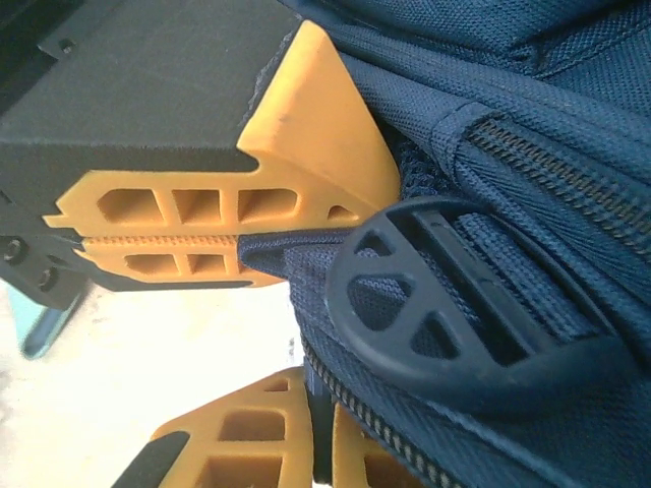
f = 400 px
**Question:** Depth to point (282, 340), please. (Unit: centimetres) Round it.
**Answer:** The camera is separated from point (282, 340) by 20 centimetres.

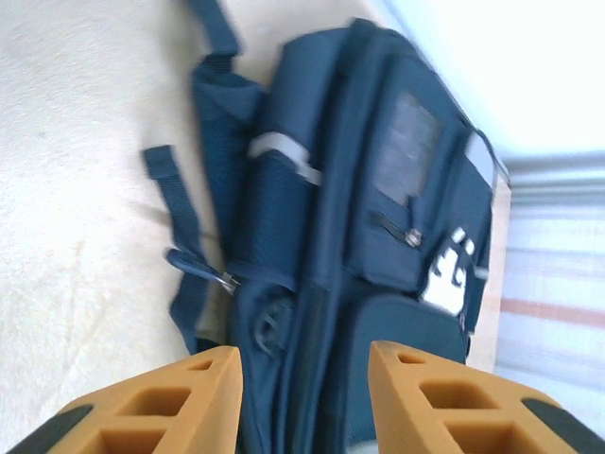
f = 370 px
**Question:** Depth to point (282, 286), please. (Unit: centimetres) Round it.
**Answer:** The camera is separated from point (282, 286) by 22 centimetres.

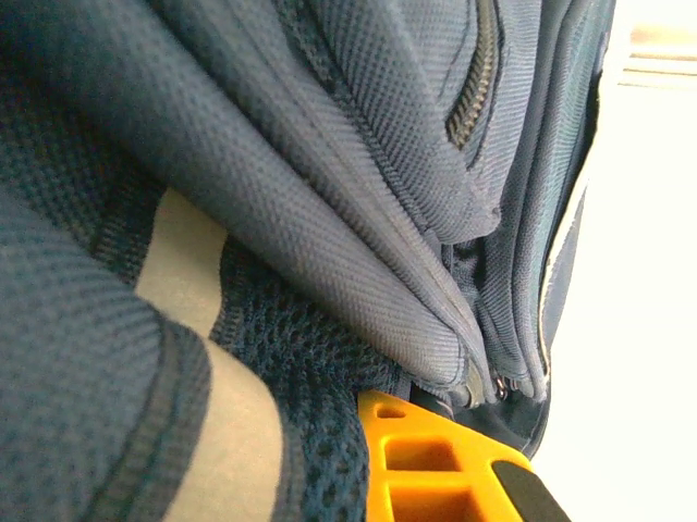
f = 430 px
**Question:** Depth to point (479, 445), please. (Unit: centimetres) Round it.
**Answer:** The camera is separated from point (479, 445) by 7 centimetres.

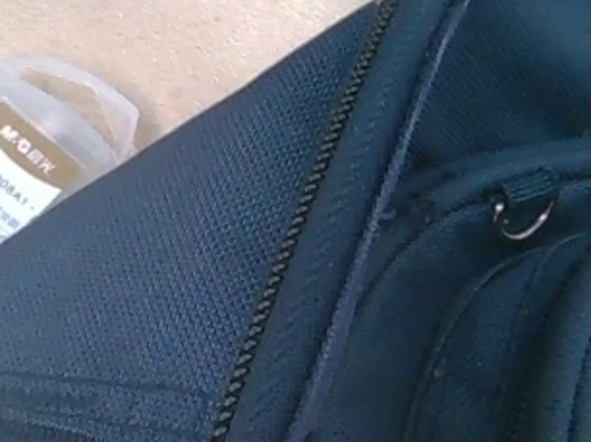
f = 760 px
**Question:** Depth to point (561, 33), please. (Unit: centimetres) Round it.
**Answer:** The camera is separated from point (561, 33) by 15 centimetres.

